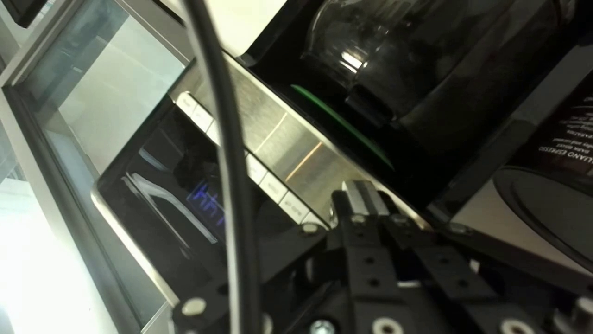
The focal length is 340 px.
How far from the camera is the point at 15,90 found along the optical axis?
3.437ft

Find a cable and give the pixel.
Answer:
[236,186]

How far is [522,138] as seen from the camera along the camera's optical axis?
0.201 meters

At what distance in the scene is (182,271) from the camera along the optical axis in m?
0.201

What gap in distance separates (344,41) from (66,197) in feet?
2.725

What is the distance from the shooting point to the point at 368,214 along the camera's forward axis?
0.137 m

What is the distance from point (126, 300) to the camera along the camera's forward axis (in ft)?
2.179

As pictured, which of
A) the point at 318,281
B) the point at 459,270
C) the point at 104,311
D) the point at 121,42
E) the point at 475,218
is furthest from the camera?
the point at 121,42

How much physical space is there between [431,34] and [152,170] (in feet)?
0.579

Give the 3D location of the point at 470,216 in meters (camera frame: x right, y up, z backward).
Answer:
(0.164, -0.046, -0.322)

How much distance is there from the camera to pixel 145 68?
94.8 cm

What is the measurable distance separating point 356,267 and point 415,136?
4.99 inches

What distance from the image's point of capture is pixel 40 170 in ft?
2.735

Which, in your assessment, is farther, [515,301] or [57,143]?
[57,143]

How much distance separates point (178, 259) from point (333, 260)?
0.387 ft

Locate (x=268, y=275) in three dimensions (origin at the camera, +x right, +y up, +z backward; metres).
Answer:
(-0.008, -0.030, -0.096)

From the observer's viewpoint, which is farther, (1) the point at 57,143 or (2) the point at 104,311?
(1) the point at 57,143

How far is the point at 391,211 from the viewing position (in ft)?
0.496
